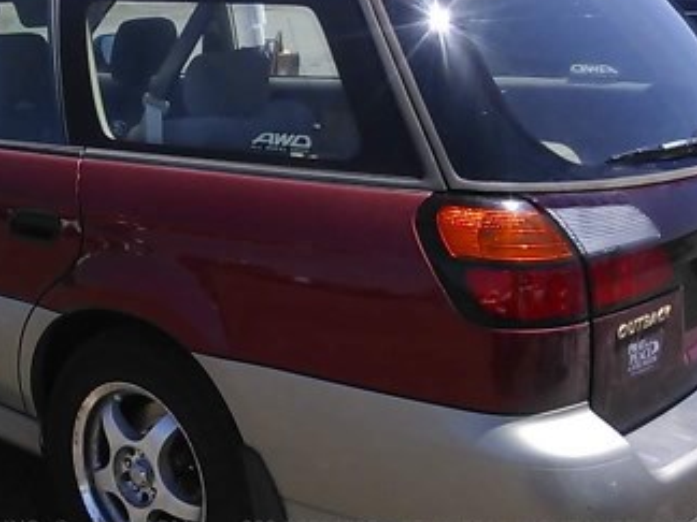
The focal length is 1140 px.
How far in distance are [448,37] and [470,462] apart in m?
0.95

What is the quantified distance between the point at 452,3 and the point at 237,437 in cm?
115

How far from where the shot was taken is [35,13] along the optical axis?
10.7 ft

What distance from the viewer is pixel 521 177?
2480 millimetres

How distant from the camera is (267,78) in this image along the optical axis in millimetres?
2893

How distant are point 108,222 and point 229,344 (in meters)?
0.50

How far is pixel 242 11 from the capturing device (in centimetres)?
293

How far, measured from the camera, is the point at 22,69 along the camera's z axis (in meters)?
3.31

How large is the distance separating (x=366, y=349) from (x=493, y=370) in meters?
0.28

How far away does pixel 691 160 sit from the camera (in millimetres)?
2842

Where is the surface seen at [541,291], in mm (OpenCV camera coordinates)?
(390, 62, 2381)

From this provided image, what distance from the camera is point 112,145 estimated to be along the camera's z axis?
299 centimetres

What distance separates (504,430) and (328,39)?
3.25 ft

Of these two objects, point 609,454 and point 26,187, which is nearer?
point 609,454

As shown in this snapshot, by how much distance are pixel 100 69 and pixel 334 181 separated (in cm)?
94

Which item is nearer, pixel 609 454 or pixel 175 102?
pixel 609 454

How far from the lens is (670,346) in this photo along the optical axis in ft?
8.76

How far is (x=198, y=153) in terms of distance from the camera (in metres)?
2.83

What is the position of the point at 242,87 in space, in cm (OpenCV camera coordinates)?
(-27, -44, 289)

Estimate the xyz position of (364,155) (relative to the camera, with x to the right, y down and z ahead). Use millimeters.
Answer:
(34, -236, 2569)

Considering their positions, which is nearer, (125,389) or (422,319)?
(422,319)
